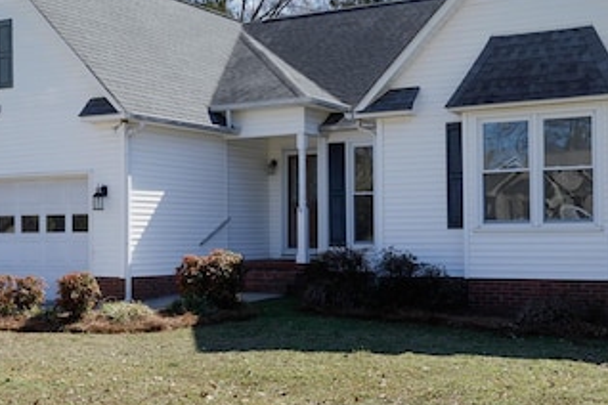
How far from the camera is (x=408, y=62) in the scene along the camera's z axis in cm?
1704

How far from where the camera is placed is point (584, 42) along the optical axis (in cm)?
1576

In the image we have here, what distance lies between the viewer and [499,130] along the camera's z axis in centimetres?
1594

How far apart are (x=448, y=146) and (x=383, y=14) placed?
7757mm

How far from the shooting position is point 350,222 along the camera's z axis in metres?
19.5

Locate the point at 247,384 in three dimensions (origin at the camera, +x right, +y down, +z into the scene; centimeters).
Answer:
(-58, 189, 1024)

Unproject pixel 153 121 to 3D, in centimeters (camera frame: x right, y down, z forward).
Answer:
(-274, -148, 1810)

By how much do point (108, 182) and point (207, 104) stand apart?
119 inches

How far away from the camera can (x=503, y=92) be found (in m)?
15.6

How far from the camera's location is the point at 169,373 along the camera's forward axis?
1089 centimetres

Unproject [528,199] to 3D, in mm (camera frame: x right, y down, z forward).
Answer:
(3499, -41, 15787)

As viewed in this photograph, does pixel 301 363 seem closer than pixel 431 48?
Yes

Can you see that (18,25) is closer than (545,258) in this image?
No

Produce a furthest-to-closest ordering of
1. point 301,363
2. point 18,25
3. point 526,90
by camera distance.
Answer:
point 18,25, point 526,90, point 301,363

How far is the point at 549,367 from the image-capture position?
11.5 meters

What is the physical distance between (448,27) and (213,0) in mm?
27648

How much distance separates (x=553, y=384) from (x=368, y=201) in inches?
374

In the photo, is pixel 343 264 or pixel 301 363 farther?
pixel 343 264

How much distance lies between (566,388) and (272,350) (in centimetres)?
387

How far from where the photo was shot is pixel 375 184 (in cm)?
1718

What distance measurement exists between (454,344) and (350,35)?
11.4 metres

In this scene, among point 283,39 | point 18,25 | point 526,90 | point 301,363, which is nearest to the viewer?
point 301,363

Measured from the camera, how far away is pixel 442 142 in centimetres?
1668
